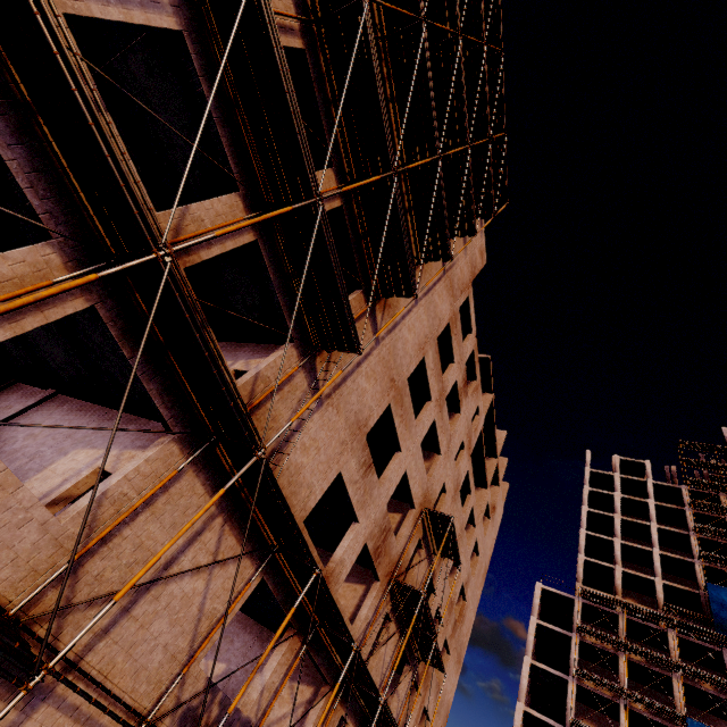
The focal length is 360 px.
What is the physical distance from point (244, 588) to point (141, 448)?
14.3ft

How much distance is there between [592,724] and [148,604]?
48.3m

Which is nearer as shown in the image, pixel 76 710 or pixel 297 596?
pixel 76 710

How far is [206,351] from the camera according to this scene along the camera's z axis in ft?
19.9

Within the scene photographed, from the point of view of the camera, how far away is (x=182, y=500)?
777 cm

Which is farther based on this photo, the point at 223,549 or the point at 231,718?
the point at 231,718

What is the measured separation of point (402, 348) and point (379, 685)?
50.8 feet

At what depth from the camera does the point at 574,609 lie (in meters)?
41.7

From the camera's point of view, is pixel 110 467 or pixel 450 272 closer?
pixel 110 467

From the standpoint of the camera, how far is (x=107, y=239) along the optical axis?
626 centimetres

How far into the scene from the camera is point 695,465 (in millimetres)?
54594

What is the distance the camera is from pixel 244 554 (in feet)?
29.8

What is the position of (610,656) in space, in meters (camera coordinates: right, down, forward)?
(24.15, 28.59, 35.53)

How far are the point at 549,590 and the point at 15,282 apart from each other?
53.0 metres

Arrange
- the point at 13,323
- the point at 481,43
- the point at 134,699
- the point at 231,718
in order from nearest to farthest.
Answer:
the point at 13,323 → the point at 134,699 → the point at 231,718 → the point at 481,43

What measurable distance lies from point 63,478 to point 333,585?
915 centimetres

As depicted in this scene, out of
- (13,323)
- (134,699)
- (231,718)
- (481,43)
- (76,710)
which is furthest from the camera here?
(481,43)

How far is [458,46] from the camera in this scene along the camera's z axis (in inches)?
590

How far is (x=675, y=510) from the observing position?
5103 centimetres

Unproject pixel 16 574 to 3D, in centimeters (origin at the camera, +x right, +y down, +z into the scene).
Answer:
(-530, 322, 555)

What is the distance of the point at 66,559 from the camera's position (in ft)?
19.9

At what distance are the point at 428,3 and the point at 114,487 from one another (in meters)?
20.0

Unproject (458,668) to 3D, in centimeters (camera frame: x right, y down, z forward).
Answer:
(743, 2389, 2847)
